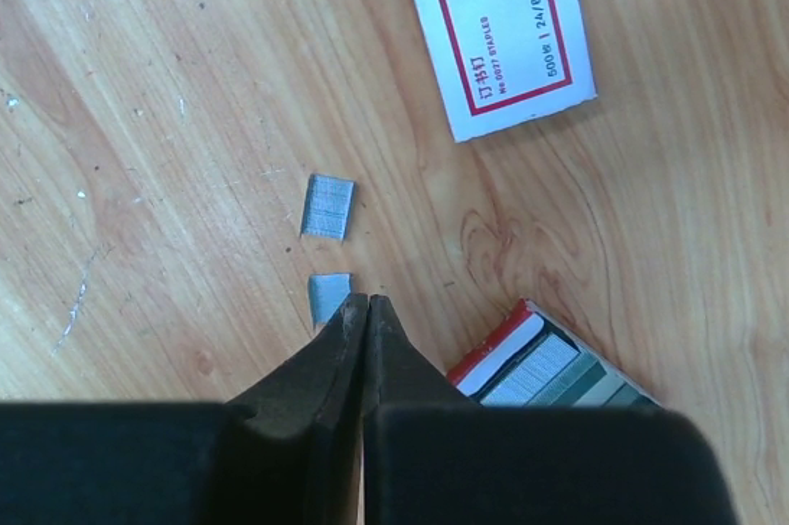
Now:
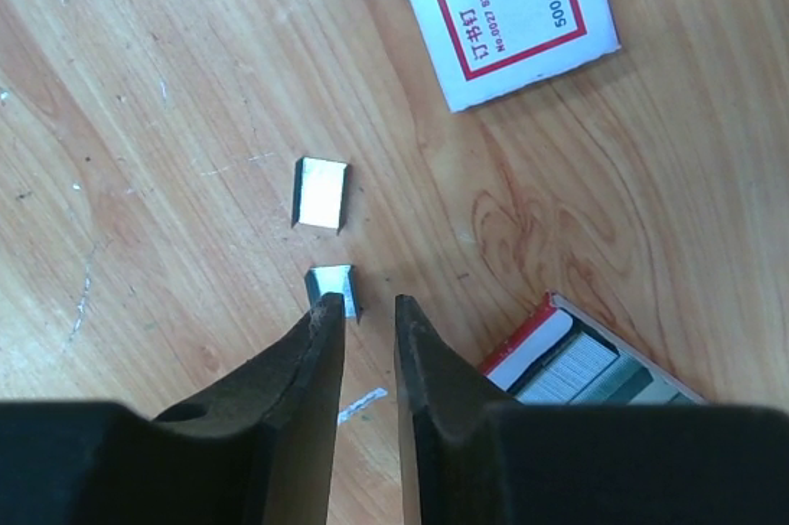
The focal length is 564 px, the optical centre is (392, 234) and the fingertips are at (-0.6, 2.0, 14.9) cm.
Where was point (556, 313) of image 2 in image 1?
[531, 316]
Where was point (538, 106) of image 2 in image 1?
[522, 137]
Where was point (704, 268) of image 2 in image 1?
[648, 279]
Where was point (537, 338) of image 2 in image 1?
[514, 338]
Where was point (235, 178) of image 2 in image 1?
[246, 191]
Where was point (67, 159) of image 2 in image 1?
[74, 167]
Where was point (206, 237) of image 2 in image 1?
[212, 245]
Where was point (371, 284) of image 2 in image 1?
[367, 291]
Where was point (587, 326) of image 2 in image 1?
[556, 327]
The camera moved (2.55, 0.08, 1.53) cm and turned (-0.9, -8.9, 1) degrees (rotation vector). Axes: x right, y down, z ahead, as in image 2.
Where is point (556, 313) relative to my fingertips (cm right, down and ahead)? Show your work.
In image 1: (531, 316)
Lens distortion: small
With the camera's turn undone = (531, 316) rotated by (0.9, 8.9, -1) degrees = (629, 308)
Disparity in x = 629 - 556 = 73 px
Pixels from centre = 629 - 392 = 237 px
Depth = (focal length * move right - pixels from centre * move ahead) / disparity = (564 * 2.55 - 237 * 1.53) / 73 = (1438.2 - 362.61) / 73 = 1075.59 / 73 = 14.7 cm
Right of the camera = (x - centre x) * depth / focal length = (556 - 392) * 14.7 / 564 = 4.3 cm
Down from the camera = (y - centre y) * depth / focal length = (313 - 234) * 14.7 / 564 = 2.1 cm
Offset = (right, down, depth) - fingertips = (4.3, 2.1, 14.7) - (-0.6, 2.0, 14.9) = (4.9, 0.1, -0.2) cm
Between the fingers? maybe
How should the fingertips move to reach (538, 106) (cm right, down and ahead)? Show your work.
In image 1: (522, 137)
Lens distortion: small
With the camera's turn undone = (522, 137) rotated by (0.9, 8.9, -1) degrees = (617, 120)
Disparity in x = 617 - 538 = 79 px
Pixels from centre = 617 - 392 = 225 px
Depth = (focal length * move right - pixels from centre * move ahead) / disparity = (564 * 2.55 - 225 * 1.53) / 79 = (1438.2 - 344.25) / 79 = 1093.95 / 79 = 13.8 cm
Right of the camera = (x - centre x) * depth / focal length = (538 - 392) * 13.8 / 564 = 3.6 cm
Down from the camera = (y - centre y) * depth / focal length = (106 - 234) * 13.8 / 564 = -3.1 cm
Offset = (right, down, depth) - fingertips = (3.6, -3.1, 13.8) - (-0.6, 2.0, 14.9) = (4.2, -5.1, -1.1) cm
Between the fingers? no
